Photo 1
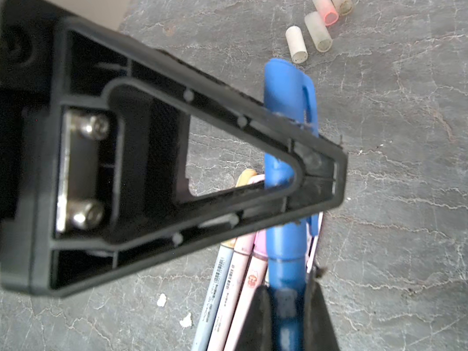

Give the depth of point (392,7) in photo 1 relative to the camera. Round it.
0.23 m

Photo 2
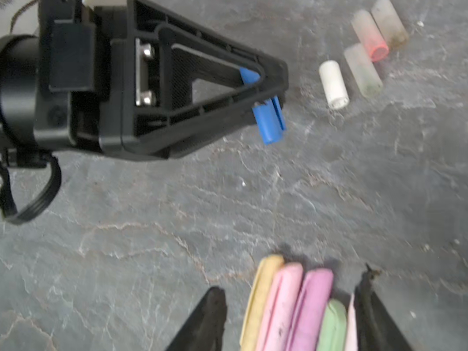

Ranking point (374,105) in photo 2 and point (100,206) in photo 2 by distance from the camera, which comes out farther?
point (100,206) in photo 2

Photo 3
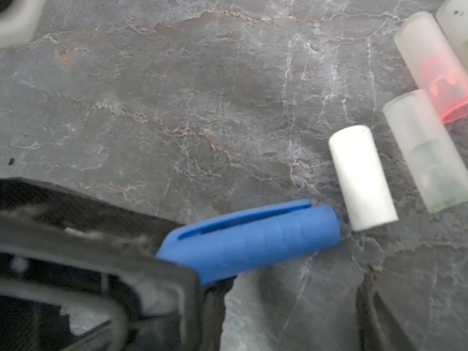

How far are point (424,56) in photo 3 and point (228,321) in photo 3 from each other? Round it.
0.11 m

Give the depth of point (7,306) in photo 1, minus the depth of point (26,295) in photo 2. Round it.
0.06 m

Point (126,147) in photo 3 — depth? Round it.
0.17 m

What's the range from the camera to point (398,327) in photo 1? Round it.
0.18 m

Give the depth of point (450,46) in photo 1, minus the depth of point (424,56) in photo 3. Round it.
0.11 m

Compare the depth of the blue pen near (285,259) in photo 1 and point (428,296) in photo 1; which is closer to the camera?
the blue pen near (285,259) in photo 1

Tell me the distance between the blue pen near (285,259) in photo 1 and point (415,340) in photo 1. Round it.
0.14 m

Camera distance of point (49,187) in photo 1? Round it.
0.08 m

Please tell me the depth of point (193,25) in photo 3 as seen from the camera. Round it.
0.16 m

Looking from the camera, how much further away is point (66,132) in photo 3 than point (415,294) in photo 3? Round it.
0.10 m

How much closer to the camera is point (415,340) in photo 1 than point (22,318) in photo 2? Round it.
0.14 m

